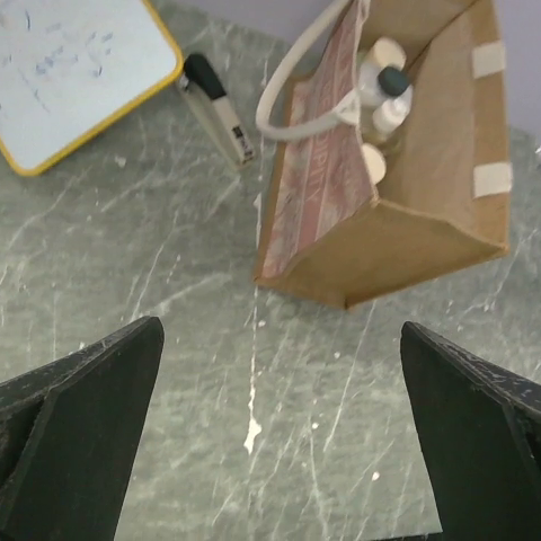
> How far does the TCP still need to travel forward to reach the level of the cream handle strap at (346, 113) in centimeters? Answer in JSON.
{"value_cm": 25.5}
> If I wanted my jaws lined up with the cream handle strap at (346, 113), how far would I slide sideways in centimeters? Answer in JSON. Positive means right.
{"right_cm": 4.7}
